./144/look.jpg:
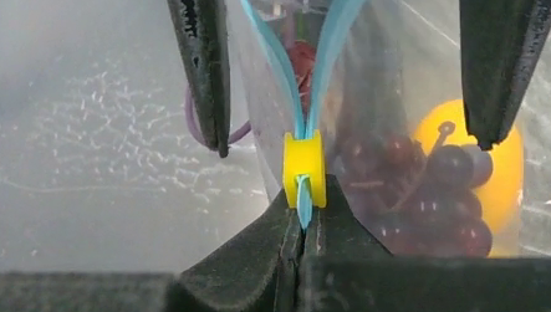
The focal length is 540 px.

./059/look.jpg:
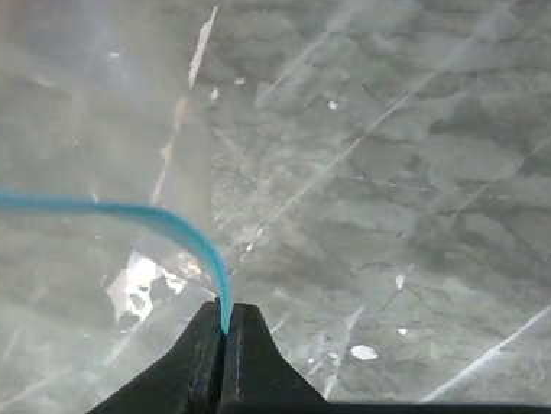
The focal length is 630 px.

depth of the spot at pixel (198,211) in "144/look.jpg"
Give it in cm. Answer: Approximately 49.1 centimetres.
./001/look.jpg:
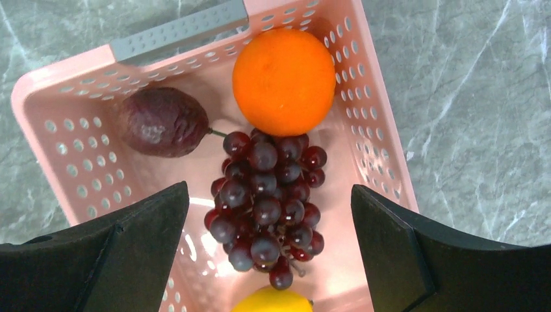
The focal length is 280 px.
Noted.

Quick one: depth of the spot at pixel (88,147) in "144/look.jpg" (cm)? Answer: I'd say 55.5 centimetres.
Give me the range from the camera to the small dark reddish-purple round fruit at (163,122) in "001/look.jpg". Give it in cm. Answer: It's 19.5 centimetres away.
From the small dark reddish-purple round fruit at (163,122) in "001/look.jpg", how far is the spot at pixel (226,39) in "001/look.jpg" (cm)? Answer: roughly 7.2 centimetres
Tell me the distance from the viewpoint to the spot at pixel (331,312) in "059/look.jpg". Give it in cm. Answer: Roughly 20.6 centimetres.
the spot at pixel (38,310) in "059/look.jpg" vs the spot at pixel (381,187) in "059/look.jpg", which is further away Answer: The spot at pixel (38,310) in "059/look.jpg" lies farther out.
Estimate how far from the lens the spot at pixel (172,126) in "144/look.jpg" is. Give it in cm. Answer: Estimated at 52.5 centimetres.
